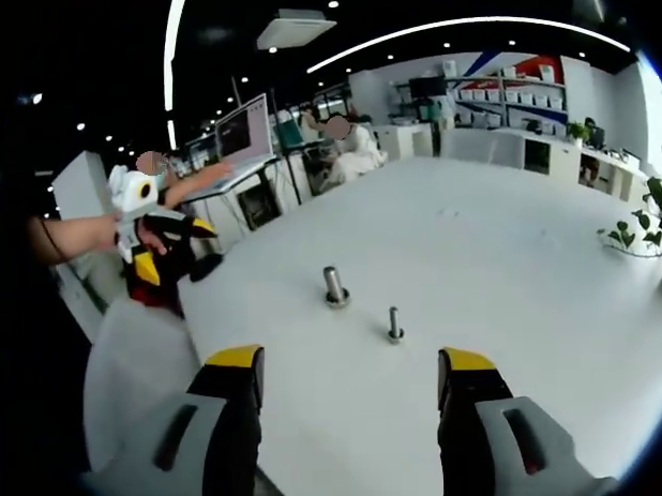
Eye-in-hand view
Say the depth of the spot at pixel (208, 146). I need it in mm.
3684 mm

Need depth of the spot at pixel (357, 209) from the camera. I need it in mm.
621 mm

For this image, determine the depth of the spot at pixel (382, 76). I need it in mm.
3363 mm

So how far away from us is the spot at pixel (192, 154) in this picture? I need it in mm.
3551 mm

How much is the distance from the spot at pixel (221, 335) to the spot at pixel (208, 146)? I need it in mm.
4559 mm

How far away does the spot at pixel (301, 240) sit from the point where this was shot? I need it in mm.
540 mm

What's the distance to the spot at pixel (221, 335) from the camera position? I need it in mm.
329 mm

